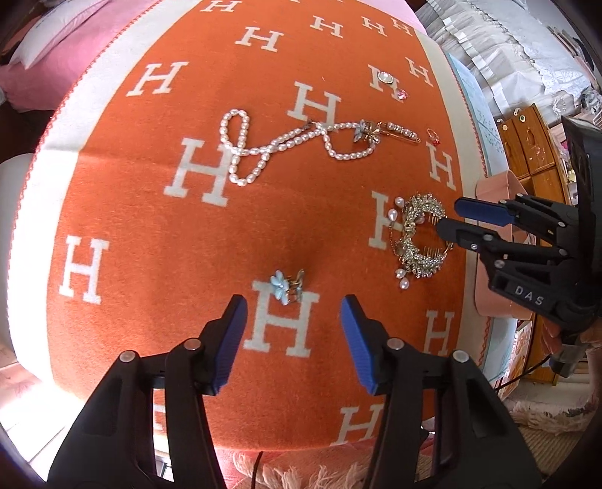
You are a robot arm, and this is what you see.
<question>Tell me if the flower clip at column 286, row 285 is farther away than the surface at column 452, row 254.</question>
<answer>nope</answer>
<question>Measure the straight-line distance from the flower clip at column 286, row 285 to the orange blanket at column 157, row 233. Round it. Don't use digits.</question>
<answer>nine centimetres</answer>
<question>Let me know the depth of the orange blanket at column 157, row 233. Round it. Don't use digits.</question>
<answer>fourteen centimetres</answer>
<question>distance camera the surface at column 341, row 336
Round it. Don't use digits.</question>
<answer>sixteen centimetres</answer>
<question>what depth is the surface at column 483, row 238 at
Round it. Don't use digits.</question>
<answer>twelve centimetres</answer>
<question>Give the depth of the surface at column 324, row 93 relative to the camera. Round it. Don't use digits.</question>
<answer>nineteen centimetres</answer>
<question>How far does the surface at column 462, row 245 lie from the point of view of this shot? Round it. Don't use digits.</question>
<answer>thirteen centimetres</answer>
